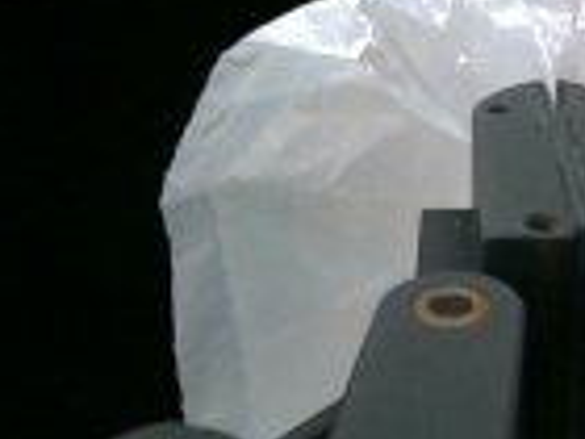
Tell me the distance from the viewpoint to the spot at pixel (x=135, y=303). About 1.48 meters.
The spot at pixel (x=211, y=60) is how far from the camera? About 1.55 meters.
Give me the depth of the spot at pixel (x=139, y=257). About 1.48 meters.
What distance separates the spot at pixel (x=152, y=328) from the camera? About 1.50 meters.
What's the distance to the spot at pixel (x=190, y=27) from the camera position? About 1.52 meters.
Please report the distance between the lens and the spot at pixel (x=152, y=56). About 1.47 meters.
